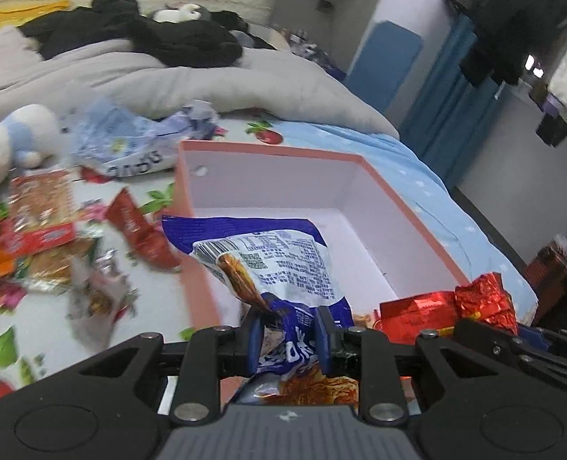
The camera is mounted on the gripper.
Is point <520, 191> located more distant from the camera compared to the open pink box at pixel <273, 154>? Yep.
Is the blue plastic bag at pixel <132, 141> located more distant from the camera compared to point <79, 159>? Yep.
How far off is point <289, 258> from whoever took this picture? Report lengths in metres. Approximately 0.160 m.
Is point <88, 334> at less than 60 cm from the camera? Yep.
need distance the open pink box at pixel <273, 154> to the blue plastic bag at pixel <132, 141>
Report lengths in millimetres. Approximately 256 mm.
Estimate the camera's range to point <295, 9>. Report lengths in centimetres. Approximately 178.9 cm.
